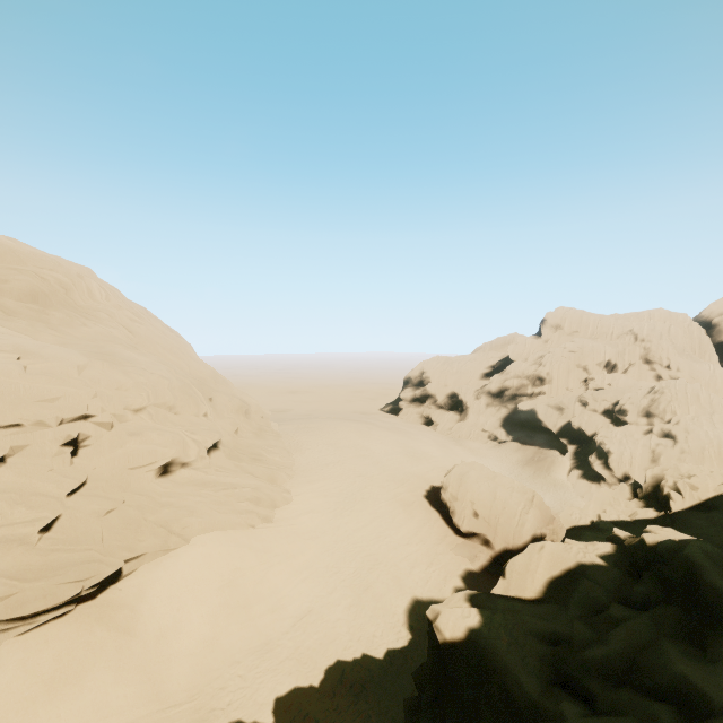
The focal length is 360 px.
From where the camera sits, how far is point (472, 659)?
25.4ft

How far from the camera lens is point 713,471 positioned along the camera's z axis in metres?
20.3

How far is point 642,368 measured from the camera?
205 ft

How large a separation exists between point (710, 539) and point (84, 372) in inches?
1062

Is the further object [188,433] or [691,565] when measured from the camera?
[188,433]

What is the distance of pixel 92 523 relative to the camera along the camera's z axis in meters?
17.0

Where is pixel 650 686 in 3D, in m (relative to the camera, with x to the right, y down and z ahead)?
(5.02, 5.65, 6.29)

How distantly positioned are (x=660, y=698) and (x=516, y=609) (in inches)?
118

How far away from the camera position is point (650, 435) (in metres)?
42.4

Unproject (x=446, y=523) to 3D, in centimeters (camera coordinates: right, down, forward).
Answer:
(755, 1434, 3198)

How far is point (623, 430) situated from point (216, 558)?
159 ft

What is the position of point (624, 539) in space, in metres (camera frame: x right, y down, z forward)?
(7.77, 5.26, 10.69)

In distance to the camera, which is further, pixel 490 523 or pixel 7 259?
pixel 490 523

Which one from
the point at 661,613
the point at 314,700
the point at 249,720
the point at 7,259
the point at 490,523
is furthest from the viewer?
the point at 490,523

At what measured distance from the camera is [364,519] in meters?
29.7

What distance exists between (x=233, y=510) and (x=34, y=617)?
36.4ft

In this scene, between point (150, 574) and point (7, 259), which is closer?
point (150, 574)

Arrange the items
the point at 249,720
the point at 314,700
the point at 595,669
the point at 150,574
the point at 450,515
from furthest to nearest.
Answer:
the point at 450,515
the point at 150,574
the point at 314,700
the point at 249,720
the point at 595,669

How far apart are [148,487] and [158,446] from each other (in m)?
2.31

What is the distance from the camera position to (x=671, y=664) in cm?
631

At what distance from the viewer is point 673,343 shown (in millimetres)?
64500

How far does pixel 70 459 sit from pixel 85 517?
3.01m

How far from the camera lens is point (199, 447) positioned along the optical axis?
2475 centimetres
